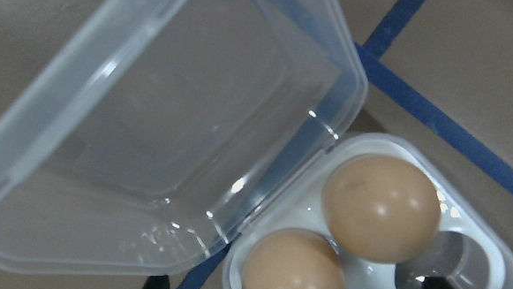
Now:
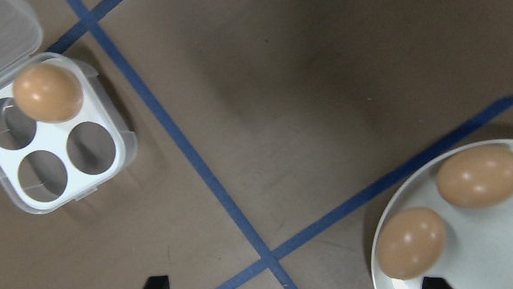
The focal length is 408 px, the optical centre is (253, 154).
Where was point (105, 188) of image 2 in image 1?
out of view
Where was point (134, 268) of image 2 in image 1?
out of view
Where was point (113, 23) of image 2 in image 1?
[398, 53]
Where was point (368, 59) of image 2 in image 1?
out of view
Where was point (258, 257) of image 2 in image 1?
out of view
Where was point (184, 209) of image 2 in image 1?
out of view
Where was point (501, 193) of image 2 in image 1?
out of view
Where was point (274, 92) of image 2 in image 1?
out of view
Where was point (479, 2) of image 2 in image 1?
out of view
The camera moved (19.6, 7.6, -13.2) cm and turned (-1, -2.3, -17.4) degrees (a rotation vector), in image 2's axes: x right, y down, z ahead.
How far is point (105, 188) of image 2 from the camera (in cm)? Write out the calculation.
Match in image 1: out of view, so can't triangulate
Depth ≈ 34.2 cm
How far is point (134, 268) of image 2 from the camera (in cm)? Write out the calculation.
Match in image 1: out of view, so can't triangulate
Depth ≈ 35.2 cm
